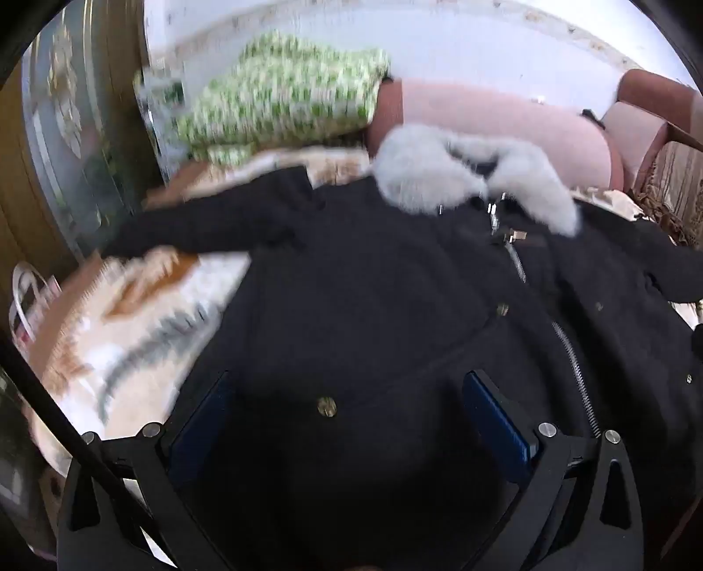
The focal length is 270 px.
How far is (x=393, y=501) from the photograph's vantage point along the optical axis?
3.51 inches

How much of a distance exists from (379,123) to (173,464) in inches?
27.70

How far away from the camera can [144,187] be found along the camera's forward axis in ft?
2.499

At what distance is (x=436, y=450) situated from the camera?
0.105m

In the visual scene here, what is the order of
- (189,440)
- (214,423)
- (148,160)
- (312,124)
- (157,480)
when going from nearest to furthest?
1. (157,480)
2. (189,440)
3. (214,423)
4. (312,124)
5. (148,160)

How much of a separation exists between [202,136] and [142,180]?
464 millimetres

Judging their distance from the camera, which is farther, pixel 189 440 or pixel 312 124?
pixel 312 124

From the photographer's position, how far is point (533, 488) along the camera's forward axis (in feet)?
0.132

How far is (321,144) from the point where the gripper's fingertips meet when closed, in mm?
521

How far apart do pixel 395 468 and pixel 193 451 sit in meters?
0.083

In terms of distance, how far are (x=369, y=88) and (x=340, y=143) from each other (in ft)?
0.571

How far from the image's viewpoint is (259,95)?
49.7cm

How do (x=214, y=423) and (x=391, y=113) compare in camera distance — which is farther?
(x=391, y=113)

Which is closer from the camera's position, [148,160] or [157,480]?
[157,480]

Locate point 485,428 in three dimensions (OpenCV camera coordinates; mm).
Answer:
(51, 51, 84)

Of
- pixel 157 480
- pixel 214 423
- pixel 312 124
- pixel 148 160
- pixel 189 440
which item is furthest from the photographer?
pixel 148 160

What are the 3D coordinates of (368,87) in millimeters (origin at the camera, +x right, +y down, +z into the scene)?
(44, -485, 502)

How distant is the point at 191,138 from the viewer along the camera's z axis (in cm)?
54.7

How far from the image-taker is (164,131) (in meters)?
0.659

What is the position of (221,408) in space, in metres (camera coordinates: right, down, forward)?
(-0.053, 0.048, 0.096)

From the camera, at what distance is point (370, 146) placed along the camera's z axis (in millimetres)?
572

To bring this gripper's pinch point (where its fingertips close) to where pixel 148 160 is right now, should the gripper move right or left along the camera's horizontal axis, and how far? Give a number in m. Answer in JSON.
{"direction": "left", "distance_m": 0.773}

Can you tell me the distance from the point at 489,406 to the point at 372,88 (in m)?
0.689

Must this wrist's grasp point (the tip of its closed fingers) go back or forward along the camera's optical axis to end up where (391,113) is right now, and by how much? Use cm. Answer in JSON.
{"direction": "forward", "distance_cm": 43.8}

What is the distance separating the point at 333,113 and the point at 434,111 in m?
0.274

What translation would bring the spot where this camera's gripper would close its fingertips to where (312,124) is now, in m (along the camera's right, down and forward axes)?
(-0.078, -0.385, 0.347)

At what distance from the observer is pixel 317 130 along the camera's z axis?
1.591ft
